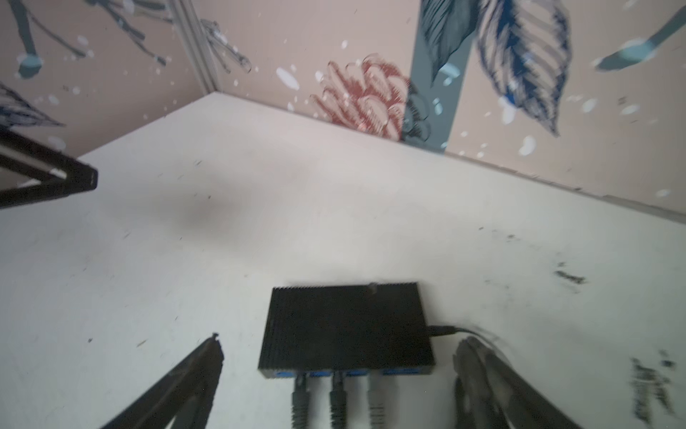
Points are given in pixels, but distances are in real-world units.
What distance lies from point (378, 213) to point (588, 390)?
0.774 feet

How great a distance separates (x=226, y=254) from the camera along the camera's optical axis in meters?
0.29

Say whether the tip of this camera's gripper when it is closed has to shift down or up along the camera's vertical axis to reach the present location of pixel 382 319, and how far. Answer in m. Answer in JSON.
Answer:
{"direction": "down", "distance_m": 0.037}

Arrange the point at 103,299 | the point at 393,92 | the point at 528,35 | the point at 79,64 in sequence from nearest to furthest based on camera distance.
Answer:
the point at 103,299
the point at 528,35
the point at 393,92
the point at 79,64

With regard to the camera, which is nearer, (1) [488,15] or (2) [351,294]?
(2) [351,294]

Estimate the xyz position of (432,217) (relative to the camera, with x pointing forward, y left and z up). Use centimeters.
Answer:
(31.5, -11.8, -0.9)

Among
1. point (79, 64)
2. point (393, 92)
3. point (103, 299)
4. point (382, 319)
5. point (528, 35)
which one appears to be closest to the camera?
point (382, 319)

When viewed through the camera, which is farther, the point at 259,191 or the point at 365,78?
the point at 365,78

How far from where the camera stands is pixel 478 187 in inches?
13.63

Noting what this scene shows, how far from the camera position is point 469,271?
0.26 m

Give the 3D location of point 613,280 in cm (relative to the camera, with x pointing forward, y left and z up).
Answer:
(24.7, -27.9, -6.7)

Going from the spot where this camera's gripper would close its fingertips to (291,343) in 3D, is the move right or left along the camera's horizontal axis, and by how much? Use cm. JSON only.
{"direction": "left", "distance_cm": 4.1}

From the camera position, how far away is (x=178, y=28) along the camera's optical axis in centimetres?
57.6

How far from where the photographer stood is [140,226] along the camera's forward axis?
1.091 ft

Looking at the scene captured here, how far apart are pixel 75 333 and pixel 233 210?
0.19 meters

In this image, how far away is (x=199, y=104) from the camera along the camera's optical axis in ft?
1.94

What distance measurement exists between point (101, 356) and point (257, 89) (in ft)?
1.85

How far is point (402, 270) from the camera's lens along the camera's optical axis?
268 millimetres

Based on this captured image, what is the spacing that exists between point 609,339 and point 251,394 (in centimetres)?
31.3

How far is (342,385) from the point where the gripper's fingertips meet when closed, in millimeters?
122

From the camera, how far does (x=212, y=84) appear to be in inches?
26.46

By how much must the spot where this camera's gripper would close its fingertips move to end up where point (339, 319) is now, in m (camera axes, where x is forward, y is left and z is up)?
(0.115, 0.001, -0.038)

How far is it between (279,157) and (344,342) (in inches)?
12.33

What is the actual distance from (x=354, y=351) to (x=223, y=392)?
0.381 feet

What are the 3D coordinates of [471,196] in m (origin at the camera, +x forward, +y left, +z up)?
(0.336, -0.180, 0.018)

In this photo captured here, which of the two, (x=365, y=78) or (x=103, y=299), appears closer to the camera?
(x=103, y=299)

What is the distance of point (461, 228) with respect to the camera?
30.1 centimetres
